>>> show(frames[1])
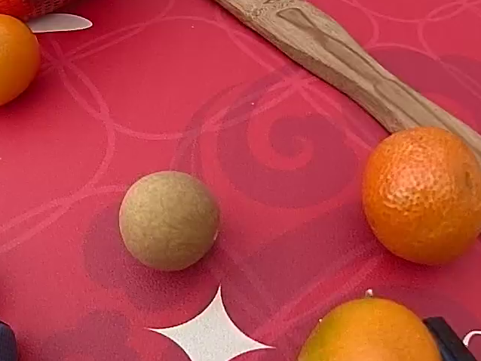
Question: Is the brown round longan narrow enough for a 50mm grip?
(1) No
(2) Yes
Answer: 2

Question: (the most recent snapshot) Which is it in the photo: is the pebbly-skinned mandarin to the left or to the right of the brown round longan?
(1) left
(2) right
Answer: 2

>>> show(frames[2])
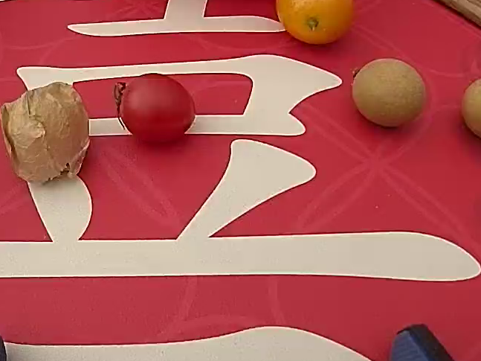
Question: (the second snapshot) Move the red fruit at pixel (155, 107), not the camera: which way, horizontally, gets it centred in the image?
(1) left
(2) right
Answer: 2

